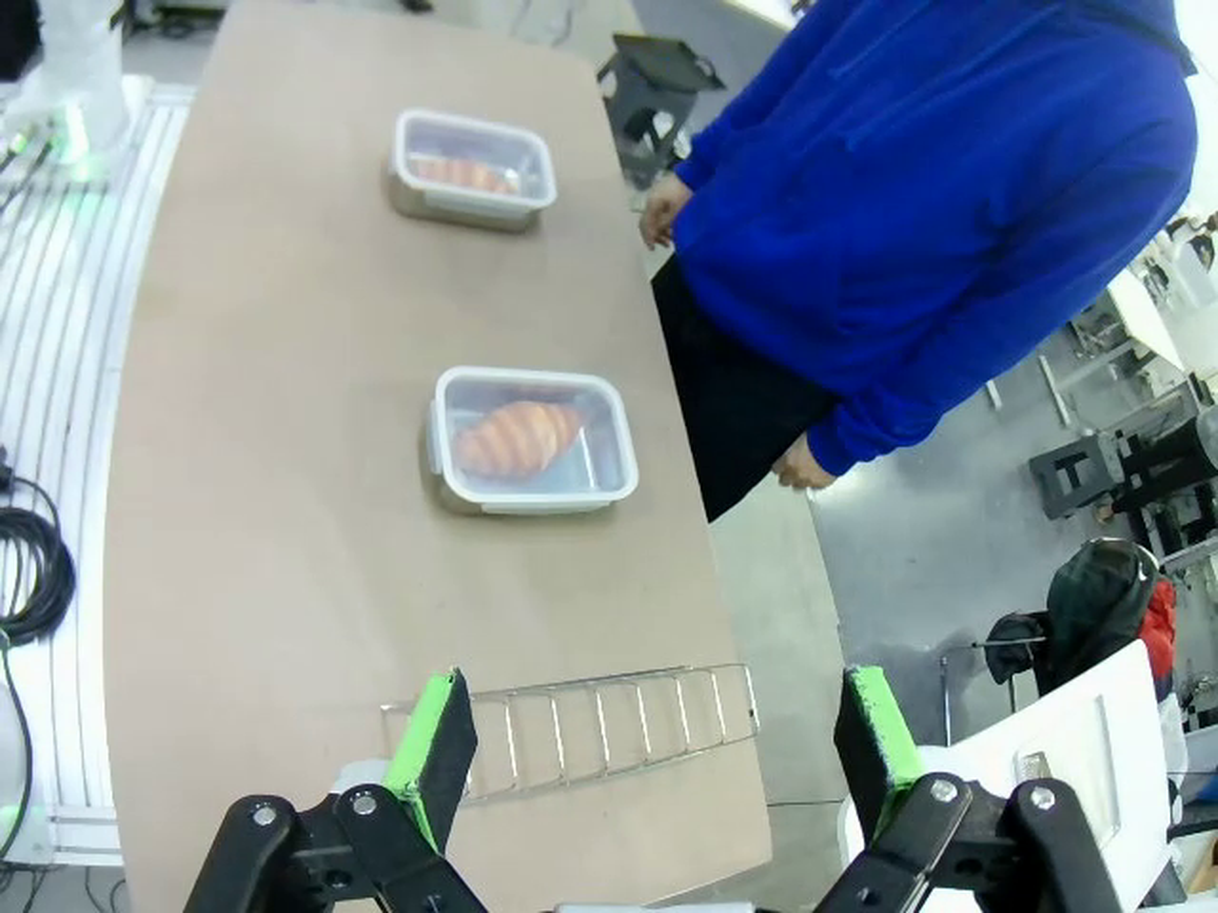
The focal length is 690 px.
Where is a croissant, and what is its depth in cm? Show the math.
Position in the image: (522, 436)
Endpoints: (518, 402), (518, 478)
Size in the image = 478 − 402 = 76 px
Real size ≈ 7.2 cm
Depth = focal length × real size / size in the image = 690 × 7.2 / 76 = 65.4 cm
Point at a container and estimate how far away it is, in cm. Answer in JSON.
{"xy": [480, 427], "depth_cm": 63.6}
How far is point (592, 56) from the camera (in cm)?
250.8
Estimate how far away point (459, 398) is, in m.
0.628
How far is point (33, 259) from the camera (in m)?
0.616
